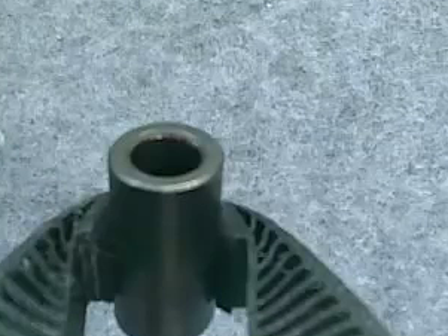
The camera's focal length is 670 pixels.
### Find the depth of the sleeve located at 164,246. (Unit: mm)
111 millimetres

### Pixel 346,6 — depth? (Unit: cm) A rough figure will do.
20 centimetres

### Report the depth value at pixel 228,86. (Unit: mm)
196 millimetres

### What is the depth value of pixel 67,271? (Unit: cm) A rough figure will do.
11 centimetres

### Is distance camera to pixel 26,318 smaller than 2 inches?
no

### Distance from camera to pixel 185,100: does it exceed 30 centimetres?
no

